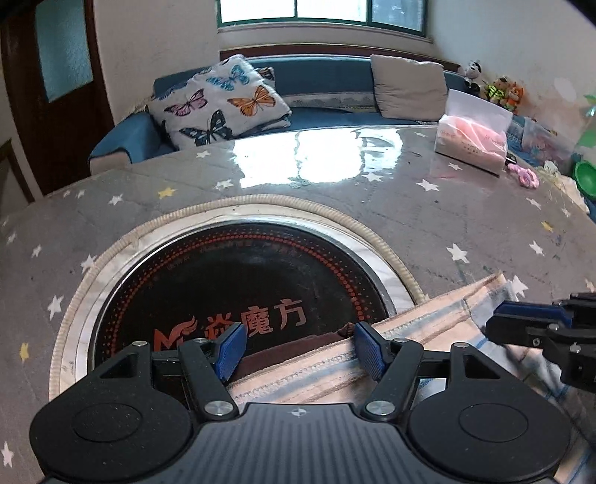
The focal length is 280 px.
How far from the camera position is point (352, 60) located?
142.1cm

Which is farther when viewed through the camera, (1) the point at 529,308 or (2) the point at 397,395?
(1) the point at 529,308

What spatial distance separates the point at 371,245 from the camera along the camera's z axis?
0.793ft

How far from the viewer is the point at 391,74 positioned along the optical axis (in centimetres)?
145.1

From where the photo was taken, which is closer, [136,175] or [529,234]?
[529,234]

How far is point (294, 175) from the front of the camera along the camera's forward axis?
32.6 centimetres

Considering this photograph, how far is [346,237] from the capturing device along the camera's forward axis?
25.1cm

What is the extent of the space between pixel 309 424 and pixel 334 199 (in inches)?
10.11

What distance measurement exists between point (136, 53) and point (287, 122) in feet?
3.715

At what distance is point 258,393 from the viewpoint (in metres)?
0.120

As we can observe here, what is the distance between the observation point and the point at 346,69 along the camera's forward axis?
1456mm

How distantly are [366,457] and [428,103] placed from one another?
6.752 ft

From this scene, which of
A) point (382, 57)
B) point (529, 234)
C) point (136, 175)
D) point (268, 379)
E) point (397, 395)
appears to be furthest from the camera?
point (382, 57)

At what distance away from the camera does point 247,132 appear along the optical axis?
4.097ft

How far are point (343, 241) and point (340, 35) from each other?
2.508 m

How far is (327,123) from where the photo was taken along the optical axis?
1.415 m

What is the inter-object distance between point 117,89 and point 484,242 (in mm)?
2029

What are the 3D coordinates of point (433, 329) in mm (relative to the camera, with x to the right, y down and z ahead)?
(76, 38, 145)

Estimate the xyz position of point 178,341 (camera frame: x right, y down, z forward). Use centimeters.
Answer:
(-8.6, 5.5, 17.8)

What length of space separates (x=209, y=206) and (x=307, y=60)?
1.608 meters

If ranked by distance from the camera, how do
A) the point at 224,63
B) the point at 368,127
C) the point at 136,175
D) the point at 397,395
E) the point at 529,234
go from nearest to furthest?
the point at 397,395 < the point at 529,234 < the point at 136,175 < the point at 368,127 < the point at 224,63

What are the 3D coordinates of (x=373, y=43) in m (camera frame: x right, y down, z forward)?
(0.655, -2.006, 1.888)

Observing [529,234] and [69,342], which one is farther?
[529,234]
